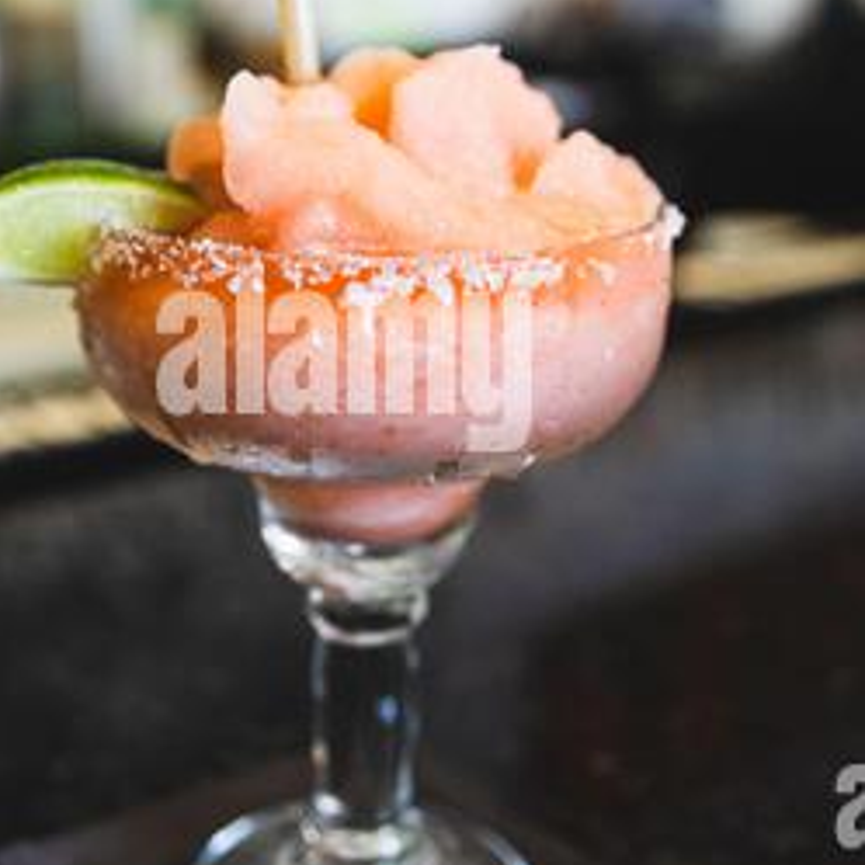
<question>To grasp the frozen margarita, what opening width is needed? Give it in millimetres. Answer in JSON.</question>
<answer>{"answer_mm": 112}</answer>
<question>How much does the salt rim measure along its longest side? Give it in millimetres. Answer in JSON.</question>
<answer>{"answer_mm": 109}</answer>
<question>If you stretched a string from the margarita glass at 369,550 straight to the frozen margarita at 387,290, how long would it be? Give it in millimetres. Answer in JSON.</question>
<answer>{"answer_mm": 88}</answer>
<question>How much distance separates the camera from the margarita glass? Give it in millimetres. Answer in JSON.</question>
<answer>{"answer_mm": 513}</answer>
